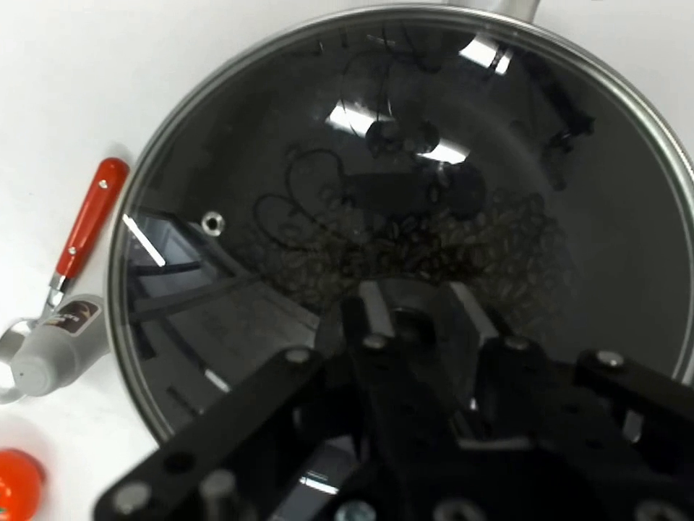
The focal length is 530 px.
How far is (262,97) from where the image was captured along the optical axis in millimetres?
244

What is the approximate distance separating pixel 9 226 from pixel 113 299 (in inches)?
6.44

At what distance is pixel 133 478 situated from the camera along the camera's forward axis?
8.4cm

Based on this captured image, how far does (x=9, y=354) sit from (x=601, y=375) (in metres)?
0.37

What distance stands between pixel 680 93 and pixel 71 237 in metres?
0.36

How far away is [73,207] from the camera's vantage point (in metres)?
0.33

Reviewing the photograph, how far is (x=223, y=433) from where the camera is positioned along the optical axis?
0.312 feet

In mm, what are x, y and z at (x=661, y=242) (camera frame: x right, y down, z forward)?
(131, -8, 232)

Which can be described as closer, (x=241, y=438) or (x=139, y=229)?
(x=241, y=438)

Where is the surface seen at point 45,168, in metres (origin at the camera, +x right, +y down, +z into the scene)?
(-0.192, -0.058, 0.327)

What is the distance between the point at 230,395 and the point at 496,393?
0.205ft

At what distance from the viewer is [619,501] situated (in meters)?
0.08

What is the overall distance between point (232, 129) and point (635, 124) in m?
0.17

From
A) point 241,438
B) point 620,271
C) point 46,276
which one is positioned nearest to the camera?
point 241,438

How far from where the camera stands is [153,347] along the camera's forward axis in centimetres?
24.8

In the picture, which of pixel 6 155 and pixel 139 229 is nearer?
pixel 139 229

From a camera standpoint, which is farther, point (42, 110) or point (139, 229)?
point (42, 110)

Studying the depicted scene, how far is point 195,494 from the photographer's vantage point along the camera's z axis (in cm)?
8.2

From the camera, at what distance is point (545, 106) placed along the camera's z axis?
24.8 cm

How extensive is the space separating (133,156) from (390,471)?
0.951 ft

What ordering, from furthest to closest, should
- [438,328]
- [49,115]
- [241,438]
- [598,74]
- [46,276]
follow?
[46,276], [49,115], [598,74], [438,328], [241,438]

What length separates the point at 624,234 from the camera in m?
0.25

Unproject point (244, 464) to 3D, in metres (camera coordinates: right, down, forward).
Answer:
(-0.018, 0.036, 0.092)
